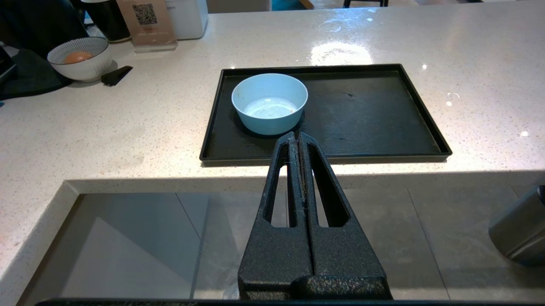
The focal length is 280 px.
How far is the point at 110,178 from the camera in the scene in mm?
403

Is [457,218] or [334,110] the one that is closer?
[334,110]

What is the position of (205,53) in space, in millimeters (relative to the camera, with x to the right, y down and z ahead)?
(-147, -240, 637)

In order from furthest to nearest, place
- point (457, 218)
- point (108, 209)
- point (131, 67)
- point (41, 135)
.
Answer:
point (457, 218) → point (131, 67) → point (108, 209) → point (41, 135)

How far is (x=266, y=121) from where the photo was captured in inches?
15.87

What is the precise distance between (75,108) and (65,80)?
97 mm

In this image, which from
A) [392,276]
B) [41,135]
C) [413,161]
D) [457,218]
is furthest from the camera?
[457,218]

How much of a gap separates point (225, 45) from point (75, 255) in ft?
1.71

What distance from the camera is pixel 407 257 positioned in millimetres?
1106

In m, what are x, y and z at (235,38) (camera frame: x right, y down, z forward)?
(-0.085, -0.295, 0.685)

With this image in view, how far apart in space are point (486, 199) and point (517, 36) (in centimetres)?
89.0

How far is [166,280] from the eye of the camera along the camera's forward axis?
2.572 feet

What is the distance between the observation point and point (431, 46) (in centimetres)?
62.3

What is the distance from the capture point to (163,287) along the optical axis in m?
0.77

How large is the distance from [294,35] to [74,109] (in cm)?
50.6

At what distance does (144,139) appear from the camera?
453mm

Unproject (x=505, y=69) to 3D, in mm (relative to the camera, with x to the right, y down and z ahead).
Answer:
(484, -179, 555)

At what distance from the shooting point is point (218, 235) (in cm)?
120.5

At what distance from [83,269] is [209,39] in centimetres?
55.6

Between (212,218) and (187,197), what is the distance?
1.081ft

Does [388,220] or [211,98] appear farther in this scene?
[388,220]

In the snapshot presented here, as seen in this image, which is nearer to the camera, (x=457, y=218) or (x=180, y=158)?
(x=180, y=158)

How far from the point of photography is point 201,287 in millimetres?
1068
